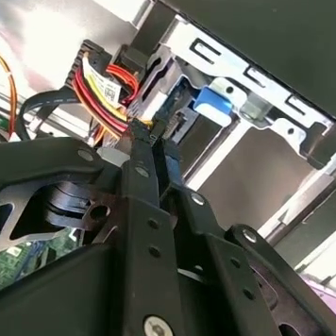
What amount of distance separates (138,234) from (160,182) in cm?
5.0

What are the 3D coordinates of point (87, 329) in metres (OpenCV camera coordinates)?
(-0.014, 0.029, 0.065)

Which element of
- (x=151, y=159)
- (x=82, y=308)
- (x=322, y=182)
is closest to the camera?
(x=82, y=308)

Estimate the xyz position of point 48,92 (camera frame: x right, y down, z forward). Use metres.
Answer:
(-0.062, -0.039, 0.191)

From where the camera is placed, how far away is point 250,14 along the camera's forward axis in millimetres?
138

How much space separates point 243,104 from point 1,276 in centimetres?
33.8

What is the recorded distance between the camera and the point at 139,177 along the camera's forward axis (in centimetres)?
11.4

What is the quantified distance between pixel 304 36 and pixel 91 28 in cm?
19.7

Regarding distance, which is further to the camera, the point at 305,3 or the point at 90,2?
the point at 90,2

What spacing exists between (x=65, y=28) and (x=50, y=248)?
0.199 meters

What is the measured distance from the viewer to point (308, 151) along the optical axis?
0.176m

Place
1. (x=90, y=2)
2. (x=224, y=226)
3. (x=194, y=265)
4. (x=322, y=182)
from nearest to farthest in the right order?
(x=194, y=265)
(x=322, y=182)
(x=224, y=226)
(x=90, y=2)

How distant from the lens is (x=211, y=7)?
13.5cm

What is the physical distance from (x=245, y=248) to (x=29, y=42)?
257mm

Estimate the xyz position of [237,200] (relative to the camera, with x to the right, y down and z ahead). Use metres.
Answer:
(0.047, 0.023, 0.265)

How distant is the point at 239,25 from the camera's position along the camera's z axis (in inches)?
5.46

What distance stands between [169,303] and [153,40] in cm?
10.3

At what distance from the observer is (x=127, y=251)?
7.9 centimetres

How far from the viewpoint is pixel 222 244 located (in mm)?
100

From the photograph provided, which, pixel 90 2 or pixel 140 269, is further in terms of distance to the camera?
pixel 90 2

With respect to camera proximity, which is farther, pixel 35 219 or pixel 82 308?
pixel 35 219

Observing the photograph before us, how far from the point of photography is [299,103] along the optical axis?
0.525ft

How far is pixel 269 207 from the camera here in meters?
0.229
